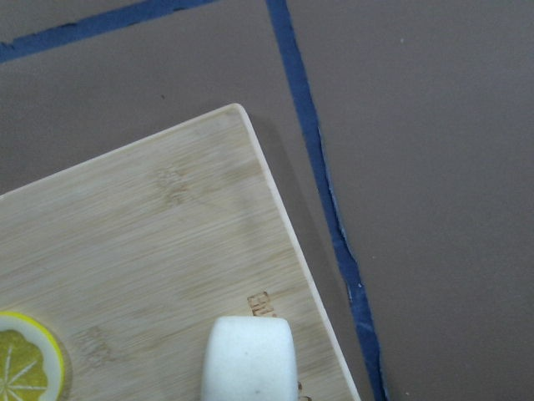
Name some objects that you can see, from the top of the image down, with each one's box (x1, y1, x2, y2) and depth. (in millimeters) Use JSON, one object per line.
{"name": "wooden cutting board", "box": [0, 105, 360, 401], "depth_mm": 183}
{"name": "yellow lemon slice", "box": [0, 312, 64, 401], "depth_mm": 181}

